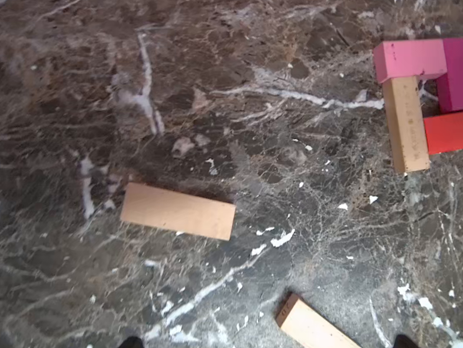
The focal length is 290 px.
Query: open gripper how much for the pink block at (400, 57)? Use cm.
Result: approximately 2.9 centimetres
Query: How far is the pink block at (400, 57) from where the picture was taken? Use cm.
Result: approximately 24.8 centimetres
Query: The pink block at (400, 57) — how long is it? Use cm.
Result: approximately 6.5 centimetres
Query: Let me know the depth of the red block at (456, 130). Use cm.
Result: approximately 25.7 centimetres
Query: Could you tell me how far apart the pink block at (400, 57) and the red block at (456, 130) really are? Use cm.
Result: approximately 7.8 centimetres
